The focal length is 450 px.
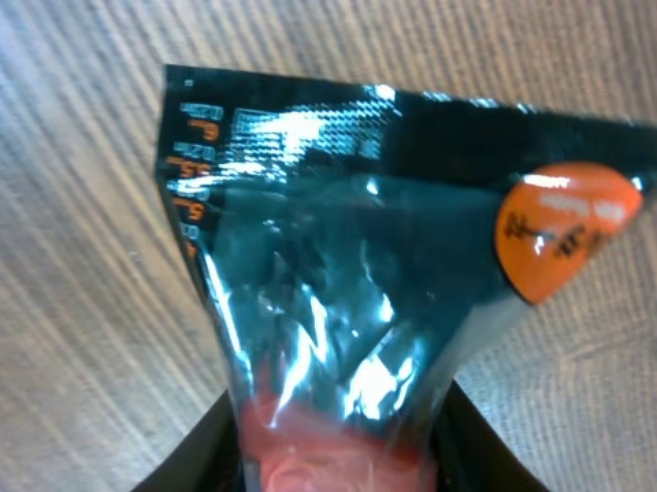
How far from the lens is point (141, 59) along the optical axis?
7.6 centimetres

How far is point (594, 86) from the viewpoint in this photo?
7.9cm

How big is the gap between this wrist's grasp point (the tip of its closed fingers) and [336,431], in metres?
0.026

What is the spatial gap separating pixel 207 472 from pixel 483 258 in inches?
2.26

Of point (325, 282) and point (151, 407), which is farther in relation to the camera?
point (151, 407)

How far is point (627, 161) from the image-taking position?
0.083 metres

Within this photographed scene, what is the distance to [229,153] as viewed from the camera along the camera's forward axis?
7.9 centimetres

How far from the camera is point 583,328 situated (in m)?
0.097

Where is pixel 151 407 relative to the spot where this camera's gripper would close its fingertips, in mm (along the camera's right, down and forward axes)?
(-43, 3, 6)

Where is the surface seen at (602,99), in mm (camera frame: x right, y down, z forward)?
(51, -27, 80)

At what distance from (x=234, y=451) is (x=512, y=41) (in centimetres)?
8.3

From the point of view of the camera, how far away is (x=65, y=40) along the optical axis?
7.4cm

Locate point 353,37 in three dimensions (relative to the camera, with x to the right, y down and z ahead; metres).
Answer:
(0.004, -0.036, 0.075)

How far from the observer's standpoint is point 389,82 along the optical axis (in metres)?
0.078

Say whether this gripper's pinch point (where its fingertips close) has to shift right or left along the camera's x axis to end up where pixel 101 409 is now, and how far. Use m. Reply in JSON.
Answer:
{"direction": "left", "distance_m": 0.054}

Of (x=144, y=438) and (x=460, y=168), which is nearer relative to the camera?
(x=460, y=168)

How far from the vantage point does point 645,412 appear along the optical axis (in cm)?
10.7

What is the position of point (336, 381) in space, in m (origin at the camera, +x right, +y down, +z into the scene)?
(0.001, 0.022, 0.071)

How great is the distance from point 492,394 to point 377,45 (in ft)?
0.265

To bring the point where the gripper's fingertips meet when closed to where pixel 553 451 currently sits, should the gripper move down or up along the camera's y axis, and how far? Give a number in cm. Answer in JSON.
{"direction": "down", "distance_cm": 1.9}

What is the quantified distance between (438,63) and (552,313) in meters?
0.059

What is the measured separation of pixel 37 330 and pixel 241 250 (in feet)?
0.164

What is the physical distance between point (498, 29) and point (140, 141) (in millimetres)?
66

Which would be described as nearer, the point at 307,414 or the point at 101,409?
the point at 307,414

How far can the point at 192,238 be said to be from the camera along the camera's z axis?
0.082 metres
